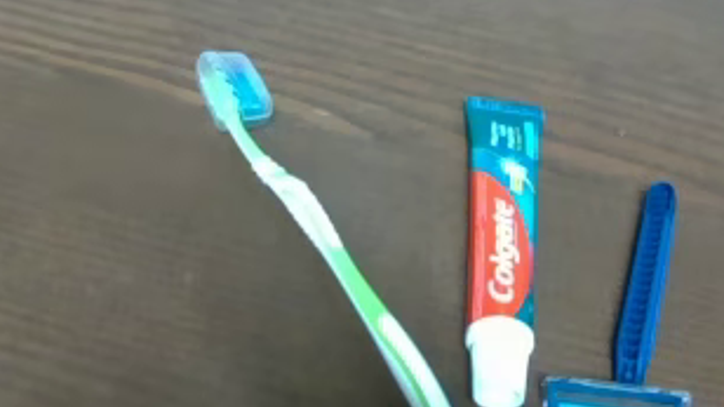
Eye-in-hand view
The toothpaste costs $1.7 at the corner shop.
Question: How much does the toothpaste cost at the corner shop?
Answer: $1.7

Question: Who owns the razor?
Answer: I can't tell from the photo who owns it.

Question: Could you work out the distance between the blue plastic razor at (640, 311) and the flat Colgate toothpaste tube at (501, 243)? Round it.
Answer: 6 centimeters.

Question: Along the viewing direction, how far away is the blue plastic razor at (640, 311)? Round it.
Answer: 27 centimeters.

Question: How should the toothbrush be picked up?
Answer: Gently, by the middle of its handle.

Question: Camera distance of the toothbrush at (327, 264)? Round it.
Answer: 28 centimeters.

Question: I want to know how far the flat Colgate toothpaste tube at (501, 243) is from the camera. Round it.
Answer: 27 centimeters.

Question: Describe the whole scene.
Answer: A green and white toothbrush with a clear cover over its head lies on a dark wood-grain surface. To its right are a red and teal tube of Colgate toothpaste with a white cap and a blue razor, whose head is partly cut off at the bottom edge.

